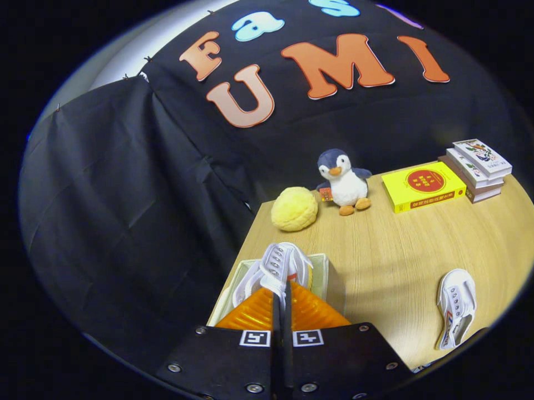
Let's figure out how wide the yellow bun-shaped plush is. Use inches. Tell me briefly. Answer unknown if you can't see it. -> 5.6 in
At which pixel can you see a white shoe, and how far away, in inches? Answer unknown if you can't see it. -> column 275, row 269, 5.8 in
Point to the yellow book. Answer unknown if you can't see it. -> column 423, row 186
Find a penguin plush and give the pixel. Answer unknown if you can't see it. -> column 344, row 180
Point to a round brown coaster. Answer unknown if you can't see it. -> unknown
